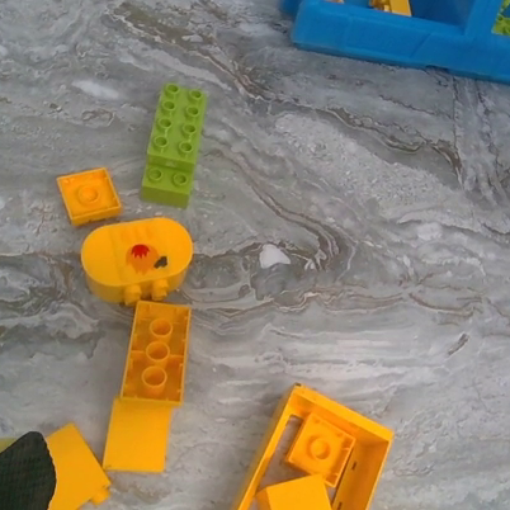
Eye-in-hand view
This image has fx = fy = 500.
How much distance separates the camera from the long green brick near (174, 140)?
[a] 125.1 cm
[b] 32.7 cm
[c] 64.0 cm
[b] 32.7 cm

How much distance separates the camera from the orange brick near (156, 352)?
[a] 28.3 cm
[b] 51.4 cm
[a] 28.3 cm

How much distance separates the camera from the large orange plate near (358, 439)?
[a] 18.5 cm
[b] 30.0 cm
[b] 30.0 cm

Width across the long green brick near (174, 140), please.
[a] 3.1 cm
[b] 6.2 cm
[a] 3.1 cm

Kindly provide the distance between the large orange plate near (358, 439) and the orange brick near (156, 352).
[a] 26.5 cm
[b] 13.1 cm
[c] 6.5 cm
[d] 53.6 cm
[b] 13.1 cm

